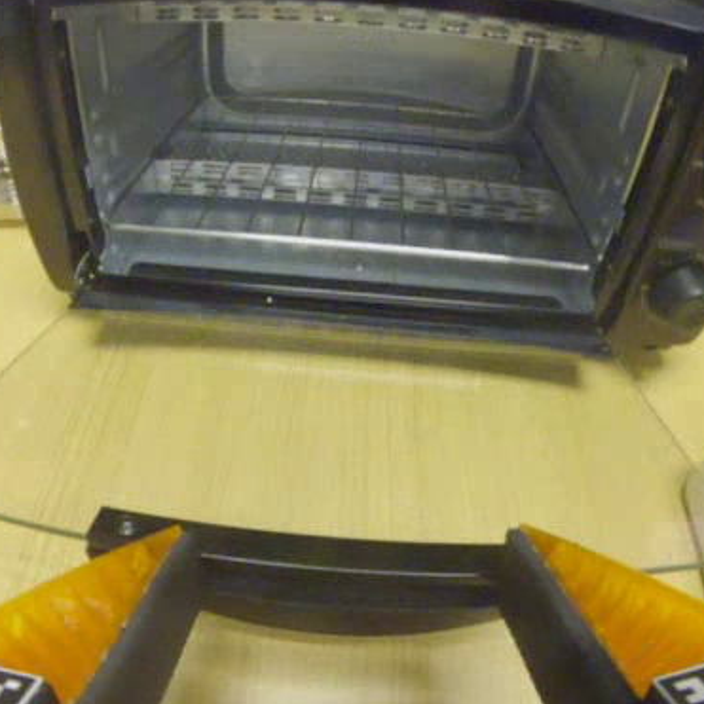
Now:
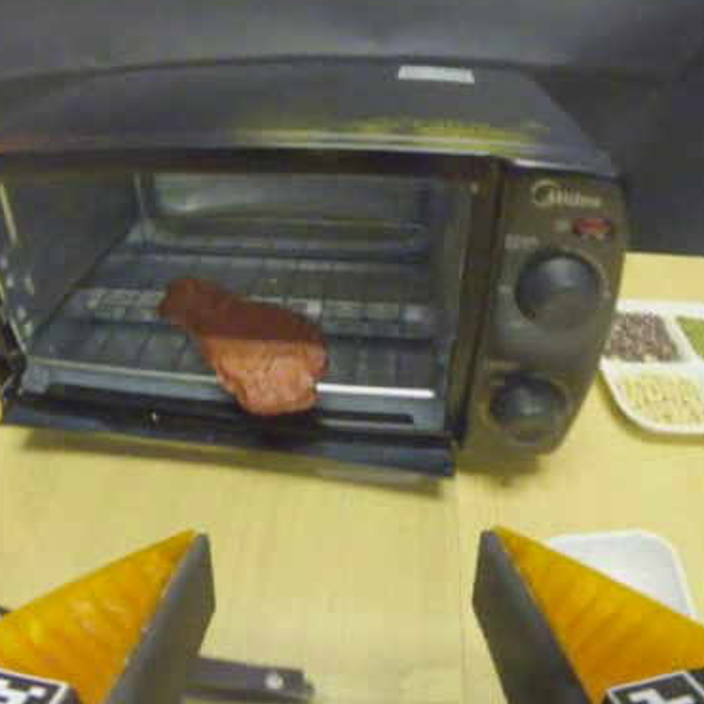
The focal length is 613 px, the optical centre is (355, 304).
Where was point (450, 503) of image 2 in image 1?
[590, 393]
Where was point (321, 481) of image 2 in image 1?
[454, 370]
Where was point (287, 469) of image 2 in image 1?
[415, 358]
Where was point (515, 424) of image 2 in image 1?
[680, 305]
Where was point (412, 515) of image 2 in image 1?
[552, 404]
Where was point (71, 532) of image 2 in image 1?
[174, 441]
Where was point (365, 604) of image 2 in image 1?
[541, 502]
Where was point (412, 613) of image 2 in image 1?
[591, 509]
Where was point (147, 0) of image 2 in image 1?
out of view
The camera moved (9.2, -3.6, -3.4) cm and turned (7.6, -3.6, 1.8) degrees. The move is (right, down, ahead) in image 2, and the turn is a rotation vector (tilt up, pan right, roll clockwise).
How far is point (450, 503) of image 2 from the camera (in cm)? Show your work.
In image 1: (590, 393)
Lens distortion: too large to triangulate
Depth ≈ 31.0 cm
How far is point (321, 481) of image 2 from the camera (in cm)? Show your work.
In image 1: (454, 370)
Lens distortion: too large to triangulate
Depth ≈ 32.8 cm
